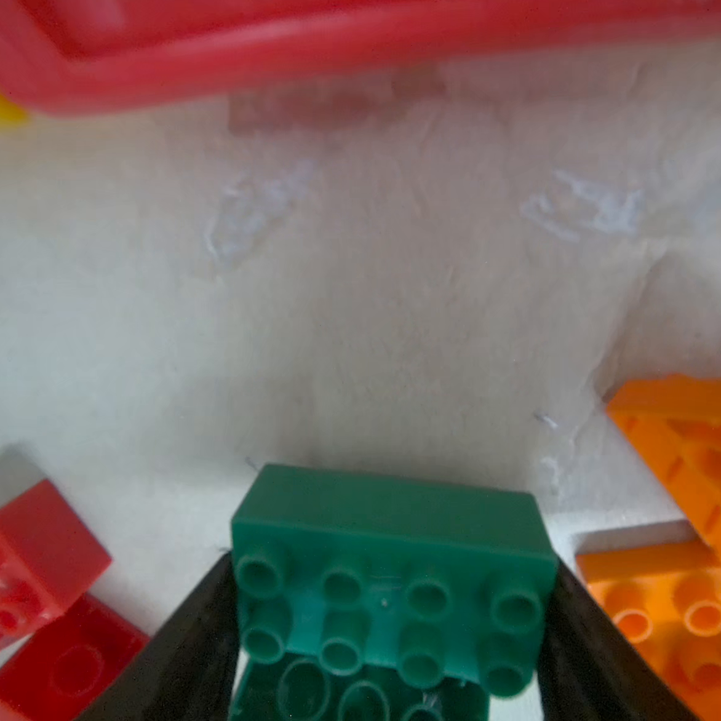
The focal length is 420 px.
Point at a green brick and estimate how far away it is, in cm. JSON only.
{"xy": [397, 573], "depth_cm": 8.7}
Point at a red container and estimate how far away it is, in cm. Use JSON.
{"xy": [77, 48], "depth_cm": 6.1}
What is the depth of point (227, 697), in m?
0.09
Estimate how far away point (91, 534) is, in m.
0.13
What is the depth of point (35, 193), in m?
0.10
